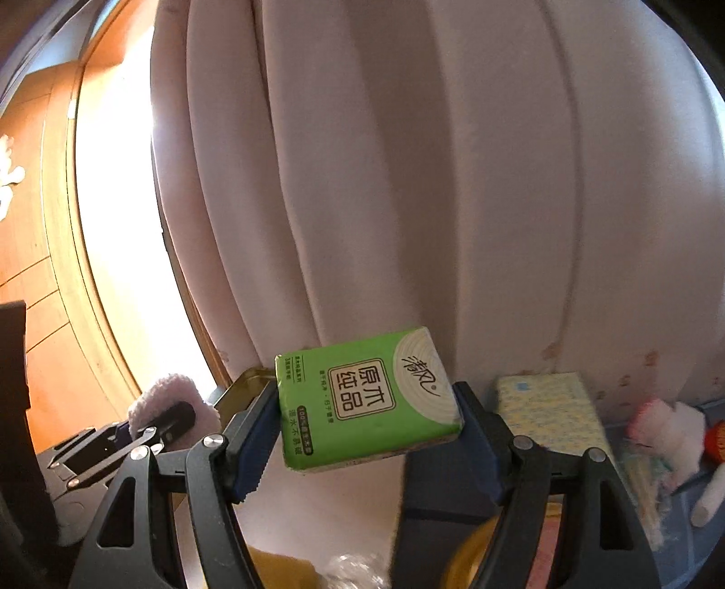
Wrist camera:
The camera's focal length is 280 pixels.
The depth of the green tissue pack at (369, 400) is 0.097 m.
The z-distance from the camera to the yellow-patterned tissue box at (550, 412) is 0.178 m.
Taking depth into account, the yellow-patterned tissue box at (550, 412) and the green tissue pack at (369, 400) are 0.175 m apart.
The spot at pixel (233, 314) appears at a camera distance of 0.253 m.
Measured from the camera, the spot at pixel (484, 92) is 0.114 m away.
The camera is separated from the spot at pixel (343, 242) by 0.181 m.
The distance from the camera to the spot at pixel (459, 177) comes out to 0.150 m.
